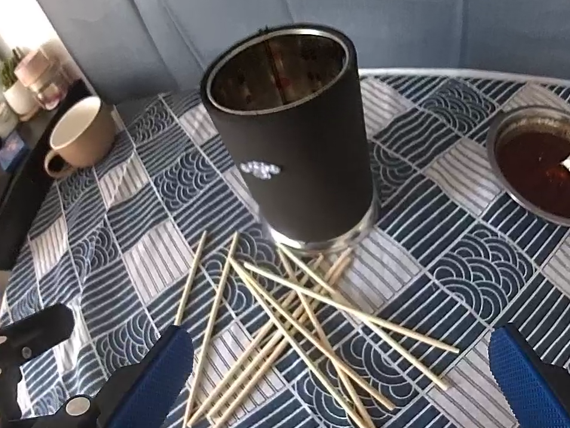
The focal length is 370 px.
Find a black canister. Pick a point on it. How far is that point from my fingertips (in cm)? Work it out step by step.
Where the fingertips would meet: pixel (339, 327), depth: about 12.9 cm
Black canister: pixel (293, 160), depth: about 23.3 cm
Ahead = object depth - fingertip depth = 23.3 - 12.9 = 10.4 cm
Right of the fingertips: about -2.9 cm
Down from the fingertips: about -7.9 cm
Distance = sqrt(ahead^2 + right^2 + down^2) = sqrt(10.4^2 + (-2.9)^2 + (-7.9)^2) = 13.4 cm
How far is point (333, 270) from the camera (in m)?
0.315
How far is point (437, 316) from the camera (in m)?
0.283
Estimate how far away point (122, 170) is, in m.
0.435
